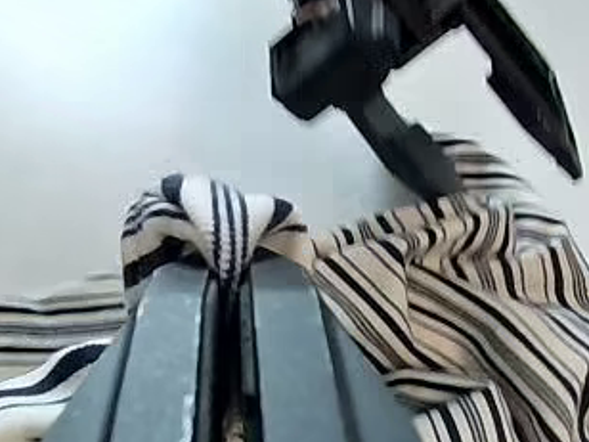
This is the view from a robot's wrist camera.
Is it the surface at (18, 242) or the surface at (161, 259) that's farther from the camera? the surface at (18, 242)
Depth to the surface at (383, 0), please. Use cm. around 21.4 cm
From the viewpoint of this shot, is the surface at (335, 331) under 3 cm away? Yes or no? no
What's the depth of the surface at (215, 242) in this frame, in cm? around 8.9 cm
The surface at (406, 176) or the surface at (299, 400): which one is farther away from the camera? the surface at (406, 176)
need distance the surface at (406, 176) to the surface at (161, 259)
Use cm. around 16.9 cm
